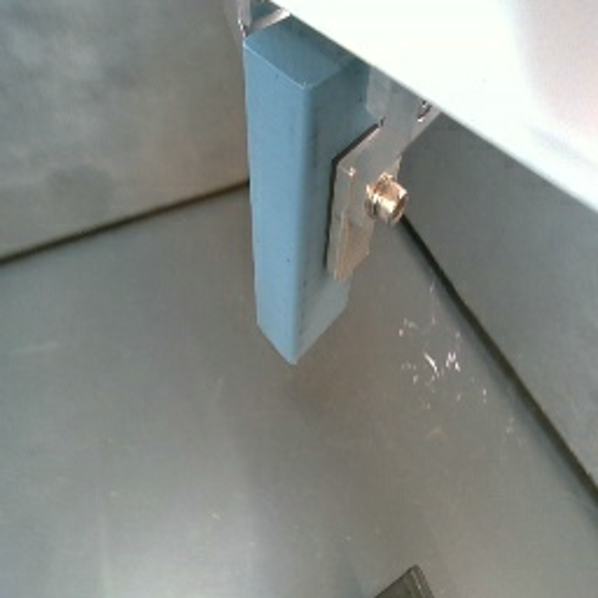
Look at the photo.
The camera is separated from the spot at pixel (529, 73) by 2.5 inches.
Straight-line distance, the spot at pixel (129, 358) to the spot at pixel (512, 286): 10.1 inches.
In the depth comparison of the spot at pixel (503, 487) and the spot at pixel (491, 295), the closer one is the spot at pixel (503, 487).
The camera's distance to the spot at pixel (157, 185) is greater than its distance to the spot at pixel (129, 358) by 2.3 inches.
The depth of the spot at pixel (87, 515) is 7.6 inches.
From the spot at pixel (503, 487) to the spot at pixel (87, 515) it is 9.1 inches.
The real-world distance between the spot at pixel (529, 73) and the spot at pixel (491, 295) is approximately 8.3 inches.
